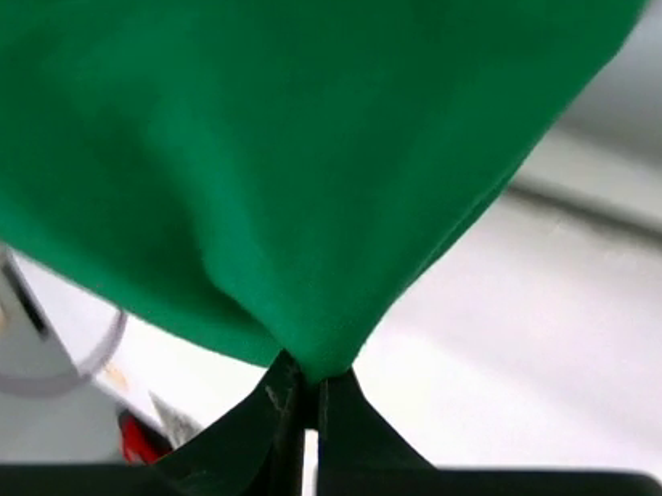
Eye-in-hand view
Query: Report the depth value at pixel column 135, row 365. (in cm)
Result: Close to 70.9 centimeters.
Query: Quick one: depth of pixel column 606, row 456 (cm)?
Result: Looks like 35.0 centimeters.
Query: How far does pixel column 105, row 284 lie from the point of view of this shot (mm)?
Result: I'd say 165 millimeters.
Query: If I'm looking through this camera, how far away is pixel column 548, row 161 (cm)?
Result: Around 26.9 centimeters.
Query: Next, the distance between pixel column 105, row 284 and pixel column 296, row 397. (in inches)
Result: Roughly 3.1 inches.
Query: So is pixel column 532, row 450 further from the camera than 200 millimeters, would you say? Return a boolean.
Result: True
